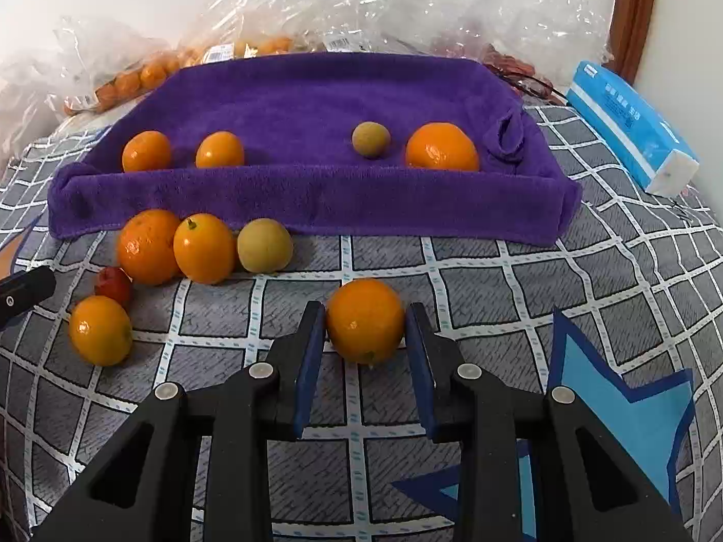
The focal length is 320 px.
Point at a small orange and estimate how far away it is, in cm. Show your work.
Position in the image: (366, 321)
Edges: (326, 321), (404, 321)
Apparent size = 404 - 326 = 78 px
True size ≈ 2.7 cm
Depth = focal length × true size / apparent size = 320 × 2.7 / 78 = 11.1 cm
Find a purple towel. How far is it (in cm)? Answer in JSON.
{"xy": [308, 113], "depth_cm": 25.4}
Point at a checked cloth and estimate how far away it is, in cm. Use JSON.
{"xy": [616, 272], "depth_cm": 14.1}
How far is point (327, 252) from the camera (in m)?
0.161
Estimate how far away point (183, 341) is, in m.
0.121
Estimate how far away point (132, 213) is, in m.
0.156
